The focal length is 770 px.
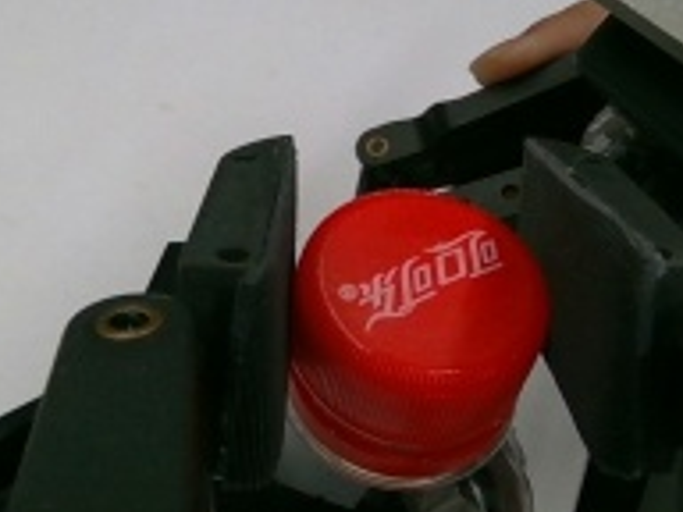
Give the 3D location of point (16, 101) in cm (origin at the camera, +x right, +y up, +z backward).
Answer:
(-14.5, 7.0, -34.3)

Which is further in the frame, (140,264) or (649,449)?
(140,264)

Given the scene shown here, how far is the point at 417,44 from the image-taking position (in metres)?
0.415

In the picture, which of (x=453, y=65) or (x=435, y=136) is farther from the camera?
(x=453, y=65)

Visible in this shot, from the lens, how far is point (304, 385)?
9.2cm

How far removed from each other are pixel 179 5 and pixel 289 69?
70 mm

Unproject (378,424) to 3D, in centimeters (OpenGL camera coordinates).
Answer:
(0.5, -2.1, -9.7)

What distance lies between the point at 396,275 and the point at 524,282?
0.015 metres

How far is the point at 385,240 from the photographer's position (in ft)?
0.300

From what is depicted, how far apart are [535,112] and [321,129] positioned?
21.3cm

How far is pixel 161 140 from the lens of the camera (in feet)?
1.134

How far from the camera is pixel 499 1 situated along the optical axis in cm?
45.0

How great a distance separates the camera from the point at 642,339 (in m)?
0.079

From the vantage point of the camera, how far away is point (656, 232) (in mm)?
79

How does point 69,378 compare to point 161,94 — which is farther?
point 161,94

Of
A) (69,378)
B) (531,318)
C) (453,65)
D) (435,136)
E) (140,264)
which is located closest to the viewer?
(69,378)

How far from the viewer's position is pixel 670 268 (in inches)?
2.96

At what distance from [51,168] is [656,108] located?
0.887ft

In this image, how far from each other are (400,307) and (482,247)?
1.2 centimetres

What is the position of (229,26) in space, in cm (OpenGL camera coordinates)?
(-5.8, 12.0, -39.5)

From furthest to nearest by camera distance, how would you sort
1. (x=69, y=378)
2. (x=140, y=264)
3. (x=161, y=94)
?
(x=161, y=94) > (x=140, y=264) > (x=69, y=378)

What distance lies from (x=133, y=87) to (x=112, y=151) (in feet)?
0.134

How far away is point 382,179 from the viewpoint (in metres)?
0.174
